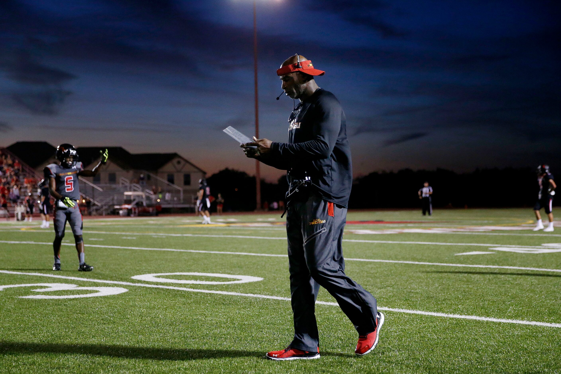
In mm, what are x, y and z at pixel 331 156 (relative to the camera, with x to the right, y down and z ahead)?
(345, -209, 3924)

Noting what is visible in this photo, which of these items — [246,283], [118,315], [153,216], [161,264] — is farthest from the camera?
[153,216]

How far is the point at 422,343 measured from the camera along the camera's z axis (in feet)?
14.0

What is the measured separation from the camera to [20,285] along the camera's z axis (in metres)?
7.35

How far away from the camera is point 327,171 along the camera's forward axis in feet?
12.7

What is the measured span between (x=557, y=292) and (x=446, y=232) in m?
10.3

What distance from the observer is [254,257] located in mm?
10344

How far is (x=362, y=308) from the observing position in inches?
154

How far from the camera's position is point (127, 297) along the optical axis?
643cm

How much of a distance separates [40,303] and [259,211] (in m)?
39.6

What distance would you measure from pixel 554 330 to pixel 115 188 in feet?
161

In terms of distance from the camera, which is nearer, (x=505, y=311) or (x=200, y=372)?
(x=200, y=372)

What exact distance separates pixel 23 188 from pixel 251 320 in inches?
1721

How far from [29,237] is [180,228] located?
562cm

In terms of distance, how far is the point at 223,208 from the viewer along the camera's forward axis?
58.0 metres

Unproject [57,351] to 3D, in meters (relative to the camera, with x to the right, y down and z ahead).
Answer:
(-1.59, 1.17, 4.14)

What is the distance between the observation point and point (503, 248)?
11617 mm

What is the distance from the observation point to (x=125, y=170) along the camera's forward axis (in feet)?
236

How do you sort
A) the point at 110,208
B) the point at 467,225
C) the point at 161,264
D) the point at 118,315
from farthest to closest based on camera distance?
the point at 110,208
the point at 467,225
the point at 161,264
the point at 118,315

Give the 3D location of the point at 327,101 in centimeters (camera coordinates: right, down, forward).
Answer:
(31, -56, 383)

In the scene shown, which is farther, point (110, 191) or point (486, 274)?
point (110, 191)

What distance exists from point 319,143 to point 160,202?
48160 mm

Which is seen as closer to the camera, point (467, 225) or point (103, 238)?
point (103, 238)
